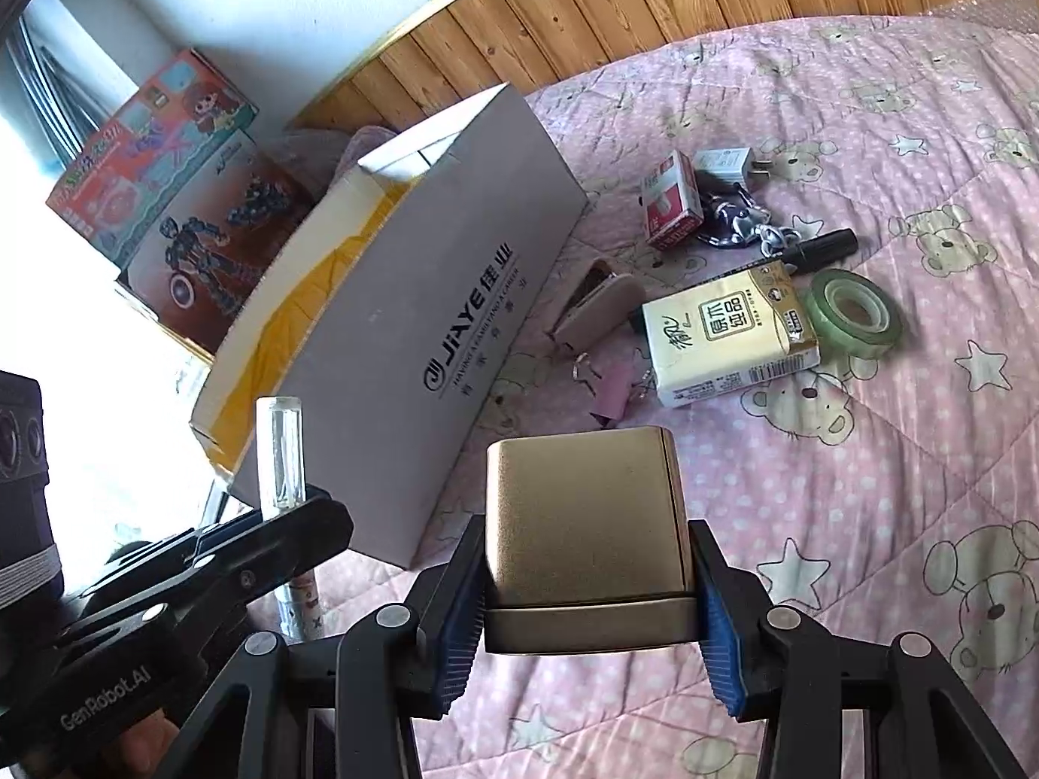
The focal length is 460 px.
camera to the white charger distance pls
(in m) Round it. 0.26
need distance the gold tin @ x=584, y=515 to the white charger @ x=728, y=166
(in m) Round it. 0.26
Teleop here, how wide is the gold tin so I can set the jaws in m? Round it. 0.05
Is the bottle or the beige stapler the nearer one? bottle
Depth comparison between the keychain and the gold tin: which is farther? keychain
